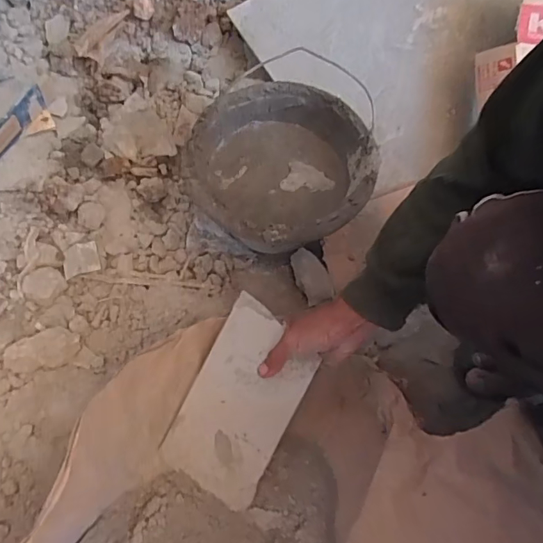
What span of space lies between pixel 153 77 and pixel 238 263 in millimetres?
382

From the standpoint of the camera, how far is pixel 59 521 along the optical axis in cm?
44.0

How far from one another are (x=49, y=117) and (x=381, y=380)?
0.654 metres

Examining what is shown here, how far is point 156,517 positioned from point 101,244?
37.3 cm

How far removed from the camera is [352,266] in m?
0.727

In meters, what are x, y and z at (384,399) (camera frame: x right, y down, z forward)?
(0.134, 0.151, 0.575)

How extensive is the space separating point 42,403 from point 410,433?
0.449 meters

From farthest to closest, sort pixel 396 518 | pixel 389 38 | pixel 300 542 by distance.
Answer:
pixel 389 38 → pixel 300 542 → pixel 396 518

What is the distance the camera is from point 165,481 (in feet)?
1.891

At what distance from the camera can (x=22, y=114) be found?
70.1cm

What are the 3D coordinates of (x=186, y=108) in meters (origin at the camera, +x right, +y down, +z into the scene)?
(-0.150, -0.289, 0.798)

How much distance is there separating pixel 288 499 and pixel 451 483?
19.3cm

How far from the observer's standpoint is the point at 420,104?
772mm

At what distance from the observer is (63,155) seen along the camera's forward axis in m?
0.719

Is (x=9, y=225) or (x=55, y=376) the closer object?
(x=55, y=376)

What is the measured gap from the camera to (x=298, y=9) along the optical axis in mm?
774

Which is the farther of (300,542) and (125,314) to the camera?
(125,314)

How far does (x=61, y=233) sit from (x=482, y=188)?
1.851 feet

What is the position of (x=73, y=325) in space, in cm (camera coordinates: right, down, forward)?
(-26.8, 7.2, 61.9)

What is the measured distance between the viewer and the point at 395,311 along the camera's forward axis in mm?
507

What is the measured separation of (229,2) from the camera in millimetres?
836

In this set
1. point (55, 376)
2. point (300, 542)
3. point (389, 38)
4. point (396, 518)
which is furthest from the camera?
point (389, 38)

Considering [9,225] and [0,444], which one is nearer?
[0,444]
